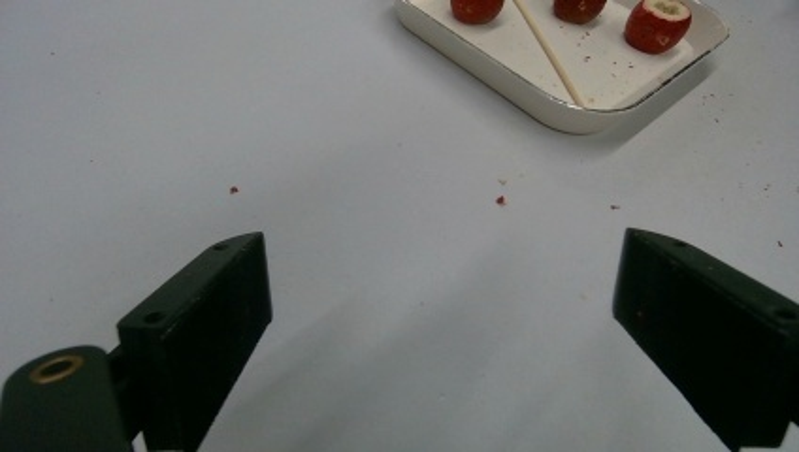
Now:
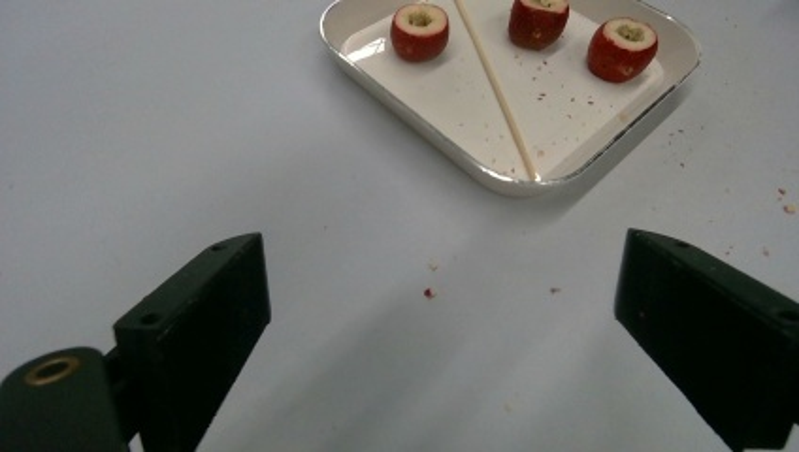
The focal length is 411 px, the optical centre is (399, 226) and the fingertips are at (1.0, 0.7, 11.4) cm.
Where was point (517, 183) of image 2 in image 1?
[577, 110]
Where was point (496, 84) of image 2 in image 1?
[545, 45]
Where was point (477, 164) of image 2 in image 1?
[539, 92]
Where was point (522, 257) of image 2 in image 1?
[582, 180]
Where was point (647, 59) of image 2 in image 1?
[682, 30]
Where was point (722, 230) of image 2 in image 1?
[758, 172]
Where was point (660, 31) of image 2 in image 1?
[692, 9]
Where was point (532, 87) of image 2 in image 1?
[578, 51]
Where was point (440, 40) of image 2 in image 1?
[496, 4]
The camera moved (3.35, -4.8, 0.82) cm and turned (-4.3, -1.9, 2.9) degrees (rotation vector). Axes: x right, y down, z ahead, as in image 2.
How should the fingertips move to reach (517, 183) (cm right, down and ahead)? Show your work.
Same point in image 1: (577, 110)
Lens distortion: small
Corrected for the turn = (577, 110) rotated by (4.3, 1.9, -2.9) degrees = (591, 64)
Parallax in y = 64 − 183 = -119 px
Pixels from centre = 64 − 226 = -162 px
Depth = (focal length × move down − pixels from centre × move ahead) / parallax = (411 × (-4.8) − (-162) × 0.82) / (-119) = (-1972.8 − (-132.84)) / (-119) = -1839.96 / (-119) = 15.5 cm
Right of the camera = (x − centre x) × depth / focal length = (517 − 399) × 15.5 / 411 = 4.5 cm
Down from the camera = (y − centre y) × depth / focal length = (183 − 226) × 15.5 / 411 = -1.6 cm
From the fingertips = (right, down, depth) − fingertips = (4.5, -1.6, 15.5) − (1.0, 0.7, 11.4) = (3.5, -2.3, 4.1) cm
If I closed now, would that point be between the fingertips? no
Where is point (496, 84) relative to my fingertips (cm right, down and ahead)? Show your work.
Same point in image 1: (545, 45)
Lens distortion: small
Corrected for the turn = (545, 45) rotated by (4.3, 1.9, -2.9) degrees = (556, -4)
Parallax in y = -4 − 84 = -88 px
Pixels from centre = -4 − 226 = -230 px
Depth = (focal length × move down − pixels from centre × move ahead) / parallax = (411 × (-4.8) − (-230) × 0.82) / (-88) = (-1972.8 − (-188.6)) / (-88) = -1784.2 / (-88) = 20.3 cm
Right of the camera = (x − centre x) × depth / focal length = (496 − 399) × 20.3 / 411 = 4.8 cm
Down from the camera = (y − centre y) × depth / focal length = (84 − 226) × 20.3 / 411 = -7.0 cm
From the fingertips = (right, down, depth) − fingertips = (4.8, -7.0, 20.3) − (1.0, 0.7, 11.4) = (3.8, -7.7, 8.9) cm
If I closed now, would that point be between the fingertips? no
